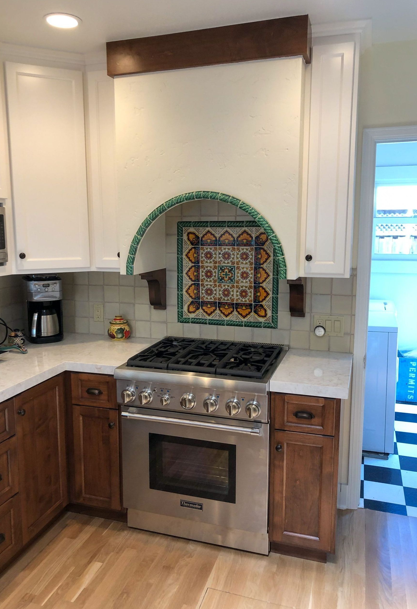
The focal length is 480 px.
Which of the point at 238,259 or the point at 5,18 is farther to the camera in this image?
the point at 238,259

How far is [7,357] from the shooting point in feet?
8.37

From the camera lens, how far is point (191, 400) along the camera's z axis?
2.23 meters

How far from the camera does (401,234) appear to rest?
15.4 ft

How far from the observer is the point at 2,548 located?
209 cm

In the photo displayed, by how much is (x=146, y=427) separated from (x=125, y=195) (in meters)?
1.16

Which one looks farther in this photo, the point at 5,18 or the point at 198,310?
the point at 198,310

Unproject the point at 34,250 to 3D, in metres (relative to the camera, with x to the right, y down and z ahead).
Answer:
(-0.92, -0.29, 2.54)

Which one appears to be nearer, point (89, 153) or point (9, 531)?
point (9, 531)

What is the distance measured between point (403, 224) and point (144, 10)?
3.51m

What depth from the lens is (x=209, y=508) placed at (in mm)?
2327

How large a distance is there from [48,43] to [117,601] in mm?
2588

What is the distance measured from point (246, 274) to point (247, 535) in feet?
4.46

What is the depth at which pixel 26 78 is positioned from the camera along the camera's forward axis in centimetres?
239

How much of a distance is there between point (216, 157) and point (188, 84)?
0.36m

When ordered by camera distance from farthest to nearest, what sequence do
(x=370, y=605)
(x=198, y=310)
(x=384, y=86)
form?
(x=198, y=310)
(x=384, y=86)
(x=370, y=605)

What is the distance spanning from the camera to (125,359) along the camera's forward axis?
251 cm

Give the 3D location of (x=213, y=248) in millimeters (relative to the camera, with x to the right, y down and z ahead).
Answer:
(31, -325, 2772)

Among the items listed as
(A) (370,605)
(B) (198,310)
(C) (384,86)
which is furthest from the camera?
(B) (198,310)

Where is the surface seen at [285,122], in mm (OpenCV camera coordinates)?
(343, -813, 2139)

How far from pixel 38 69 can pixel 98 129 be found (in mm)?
397

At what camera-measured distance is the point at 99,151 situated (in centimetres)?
256

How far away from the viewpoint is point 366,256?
254 cm
